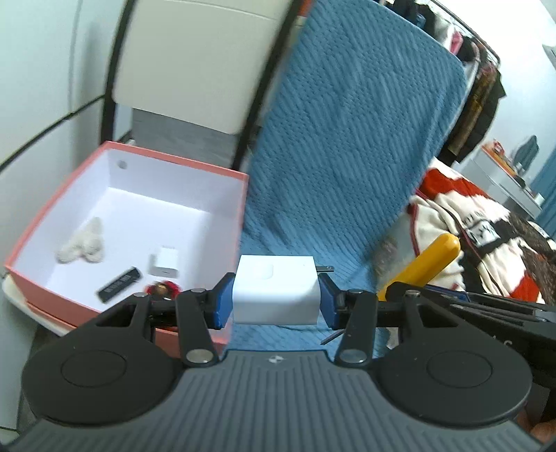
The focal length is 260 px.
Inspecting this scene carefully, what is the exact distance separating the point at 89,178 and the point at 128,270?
19.7 cm

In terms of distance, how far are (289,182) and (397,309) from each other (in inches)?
17.53

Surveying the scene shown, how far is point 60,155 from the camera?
46.2cm

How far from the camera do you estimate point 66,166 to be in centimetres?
50.0

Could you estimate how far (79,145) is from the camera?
0.53m

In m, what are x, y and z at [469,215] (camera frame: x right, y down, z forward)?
(0.488, -0.005, 0.523)

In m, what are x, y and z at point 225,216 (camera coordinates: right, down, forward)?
(-0.115, -0.002, 0.567)

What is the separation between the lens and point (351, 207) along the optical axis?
0.56m

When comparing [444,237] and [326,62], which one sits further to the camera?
[326,62]

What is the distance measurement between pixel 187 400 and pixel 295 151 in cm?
47.6

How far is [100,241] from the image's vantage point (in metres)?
0.37

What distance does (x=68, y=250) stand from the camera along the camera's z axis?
33.0cm

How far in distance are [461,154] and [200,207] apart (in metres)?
1.64

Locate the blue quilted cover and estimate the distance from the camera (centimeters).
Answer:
(348,174), 51.6 centimeters

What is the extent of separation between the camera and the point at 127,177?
19.27 inches

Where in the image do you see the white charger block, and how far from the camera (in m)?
(275, 289), 0.132 m

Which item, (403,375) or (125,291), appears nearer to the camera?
(403,375)

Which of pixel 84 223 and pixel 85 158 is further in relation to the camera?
pixel 85 158

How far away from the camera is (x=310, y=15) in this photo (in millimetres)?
337
